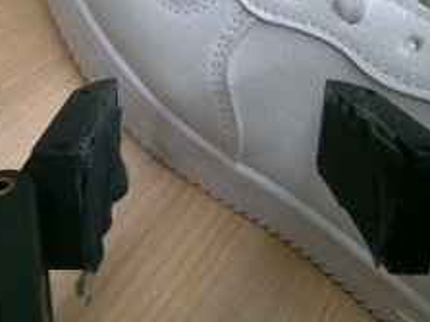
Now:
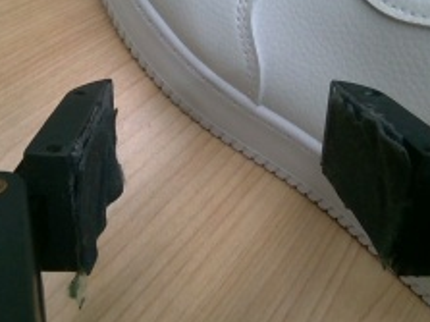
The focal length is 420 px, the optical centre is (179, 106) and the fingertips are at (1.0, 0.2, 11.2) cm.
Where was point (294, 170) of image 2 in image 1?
[274, 221]
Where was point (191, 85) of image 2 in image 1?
[163, 136]
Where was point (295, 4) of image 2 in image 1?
[276, 61]
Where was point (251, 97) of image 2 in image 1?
[229, 154]
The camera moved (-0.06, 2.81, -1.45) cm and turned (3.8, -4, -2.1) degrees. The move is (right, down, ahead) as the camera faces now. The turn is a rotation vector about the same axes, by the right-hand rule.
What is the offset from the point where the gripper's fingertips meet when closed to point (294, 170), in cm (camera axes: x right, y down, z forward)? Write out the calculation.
In image 1: (274, 221)
Lens distortion: small
With the camera's turn undone = (274, 221) rotated by (-3.8, 4, 2.1) degrees = (303, 258)
Parallax in y = 258 − 170 = 88 px
Pixels from centre = 258 − 106 = 152 px
Depth = (focal length × move down − pixels from centre × move ahead) / parallax = (420 × 2.81 − 152 × (-1.45)) / 88 = (1180.2 − (-220.4)) / 88 = 1400.6 / 88 = 15.9 cm
Right of the camera = (x − centre x) × depth / focal length = (294 − 179) × 15.9 / 420 = 4.4 cm
Down from the camera = (y − centre y) × depth / focal length = (170 − 106) × 15.9 / 420 = 2.4 cm
From the fingertips = (right, down, depth) − fingertips = (4.4, 2.4, 15.9) − (1.0, 0.2, 11.2) = (3.4, 2.2, 4.7) cm
Would closing now pinch that exact spot? no
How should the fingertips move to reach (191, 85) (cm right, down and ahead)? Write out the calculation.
In image 1: (163, 136)
Lens distortion: small
With the camera's turn undone = (163, 136) rotated by (-3.8, 4, 2.1) degrees = (191, 164)
Parallax in y = 164 − 85 = 79 px
Pixels from centre = 164 − 106 = 58 px
Depth = (focal length × move down − pixels from centre × move ahead) / parallax = (420 × 2.81 − 58 × (-1.45)) / 79 = (1180.2 − (-84.1)) / 79 = 1264.3 / 79 = 16.0 cm
Right of the camera = (x − centre x) × depth / focal length = (191 − 179) × 16.0 / 420 = 0.5 cm
Down from the camera = (y − centre y) × depth / focal length = (85 − 106) × 16.0 / 420 = -0.8 cm
From the fingertips = (right, down, depth) − fingertips = (0.5, -0.8, 16.0) − (1.0, 0.2, 11.2) = (-0.5, -1.0, 4.8) cm
Would closing now pinch that exact spot? no
